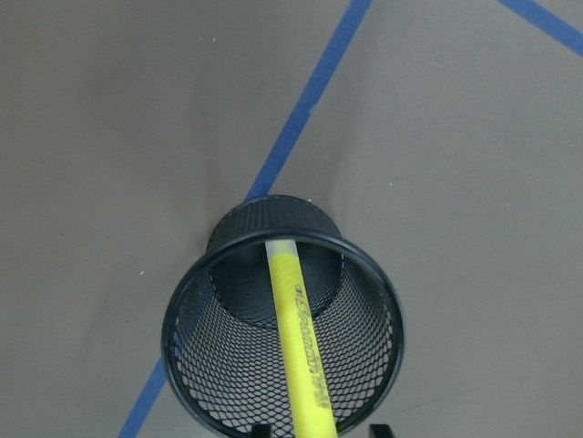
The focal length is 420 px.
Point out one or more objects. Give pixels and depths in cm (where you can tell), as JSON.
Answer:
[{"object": "yellow pen", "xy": [301, 357], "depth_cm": 16.2}, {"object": "black mesh cup", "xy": [219, 366]}]

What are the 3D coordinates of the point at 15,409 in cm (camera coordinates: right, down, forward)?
(-17.0, 11.6, 25.8)

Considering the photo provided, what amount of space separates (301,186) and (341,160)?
2.7 centimetres

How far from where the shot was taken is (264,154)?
0.774ft

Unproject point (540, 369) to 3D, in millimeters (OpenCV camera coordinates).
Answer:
(163, 97, 275)

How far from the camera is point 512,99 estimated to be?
238 millimetres

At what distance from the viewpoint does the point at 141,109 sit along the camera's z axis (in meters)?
0.227

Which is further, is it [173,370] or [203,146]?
[203,146]

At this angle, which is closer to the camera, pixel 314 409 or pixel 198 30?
pixel 314 409

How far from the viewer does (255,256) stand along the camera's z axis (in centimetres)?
24.2

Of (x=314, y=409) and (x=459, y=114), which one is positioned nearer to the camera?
(x=314, y=409)

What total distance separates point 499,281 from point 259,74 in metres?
0.189

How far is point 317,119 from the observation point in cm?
23.4

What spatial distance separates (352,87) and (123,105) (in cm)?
12.4

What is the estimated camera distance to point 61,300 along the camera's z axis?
246 mm

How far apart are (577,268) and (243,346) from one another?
0.688 ft

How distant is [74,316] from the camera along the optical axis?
0.249m

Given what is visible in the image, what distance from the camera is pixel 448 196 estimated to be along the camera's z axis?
9.74 inches
